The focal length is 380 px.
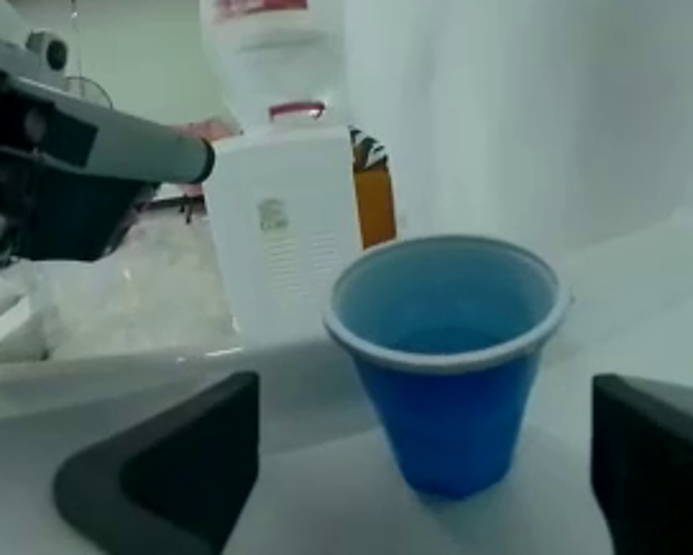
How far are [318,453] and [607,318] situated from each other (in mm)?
166

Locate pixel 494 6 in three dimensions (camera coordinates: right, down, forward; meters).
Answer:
(0.240, -0.448, 0.506)

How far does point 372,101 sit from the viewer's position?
1903 millimetres

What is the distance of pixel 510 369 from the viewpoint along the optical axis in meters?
0.096

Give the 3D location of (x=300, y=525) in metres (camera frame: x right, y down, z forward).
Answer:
(-0.018, 0.087, 0.132)

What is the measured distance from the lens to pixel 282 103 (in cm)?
66.1

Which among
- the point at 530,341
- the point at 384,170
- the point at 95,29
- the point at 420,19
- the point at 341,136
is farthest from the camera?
the point at 95,29

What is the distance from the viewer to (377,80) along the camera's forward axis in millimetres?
1668

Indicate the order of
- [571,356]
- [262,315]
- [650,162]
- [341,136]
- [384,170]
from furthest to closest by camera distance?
[384,170]
[262,315]
[341,136]
[650,162]
[571,356]

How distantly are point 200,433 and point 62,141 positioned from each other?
0.152 m

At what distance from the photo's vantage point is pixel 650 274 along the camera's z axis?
20.6 cm

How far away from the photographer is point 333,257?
0.744 m

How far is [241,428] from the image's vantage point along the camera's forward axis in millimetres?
86

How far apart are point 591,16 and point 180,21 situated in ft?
13.880

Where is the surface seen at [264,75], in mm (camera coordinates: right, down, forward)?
(-158, -354, 632)

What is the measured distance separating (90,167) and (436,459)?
0.599ft

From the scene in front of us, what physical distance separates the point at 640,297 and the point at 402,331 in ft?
0.537

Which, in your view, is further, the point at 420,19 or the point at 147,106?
the point at 147,106

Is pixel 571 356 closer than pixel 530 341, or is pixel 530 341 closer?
pixel 530 341

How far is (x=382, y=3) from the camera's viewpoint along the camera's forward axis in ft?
4.294

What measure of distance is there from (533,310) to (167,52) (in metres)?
4.428

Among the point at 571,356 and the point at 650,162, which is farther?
the point at 650,162

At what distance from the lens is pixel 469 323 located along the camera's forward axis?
142 mm
